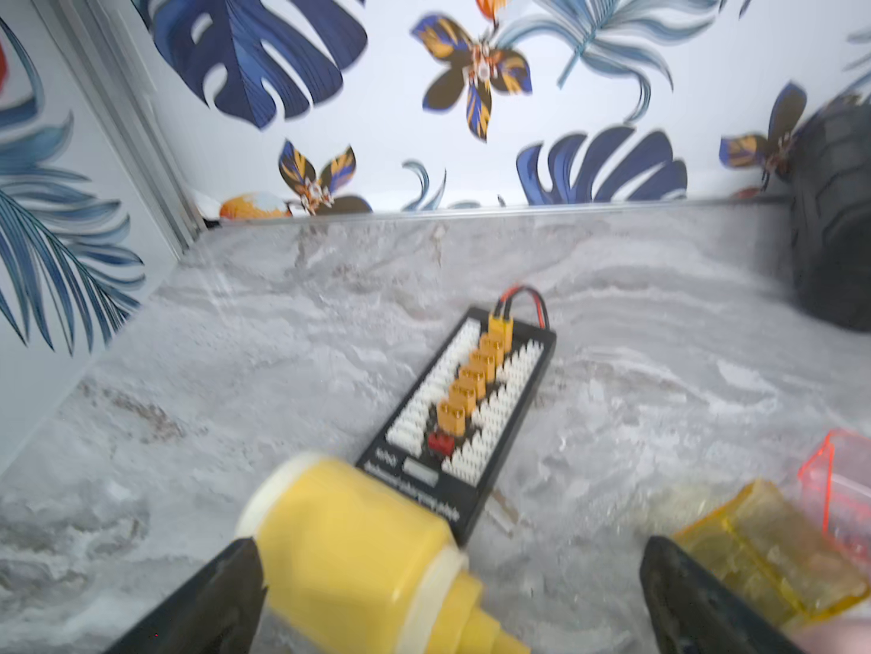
does the black connector board at column 451, row 482 fall within 20 cm of gripper tips yes
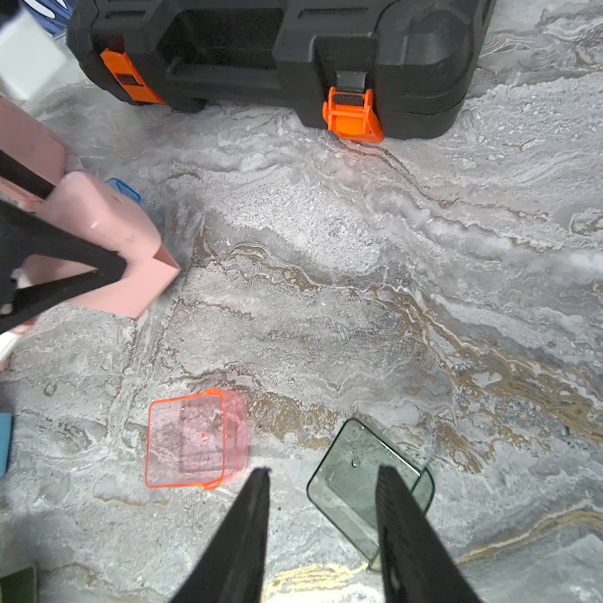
does the pink translucent tray at column 198, row 442 fall within 10 cm of gripper tips no
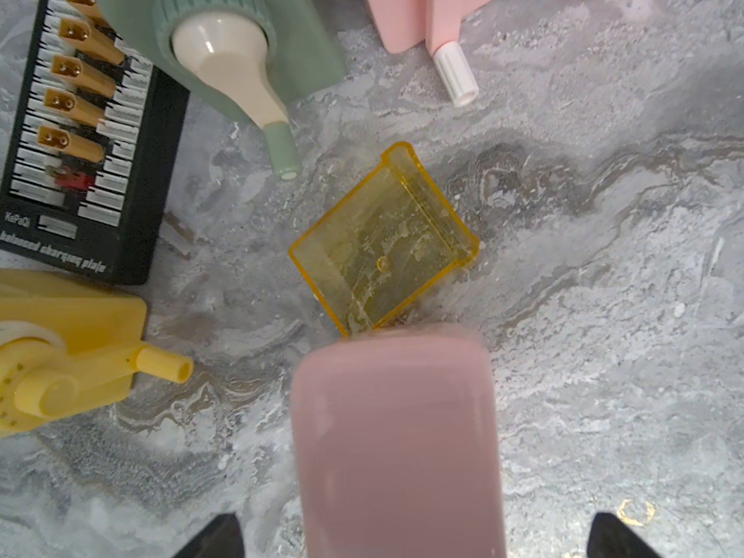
does the pink pencil sharpener at column 390, row 394 fall within 1 cm of gripper tips no
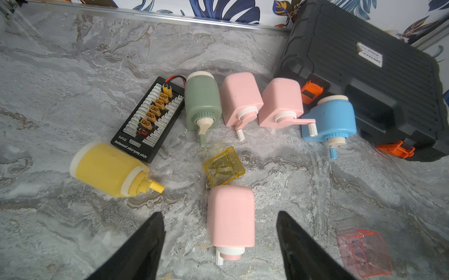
does the black charging board at column 139, row 145 fall within 30 cm of gripper tips yes
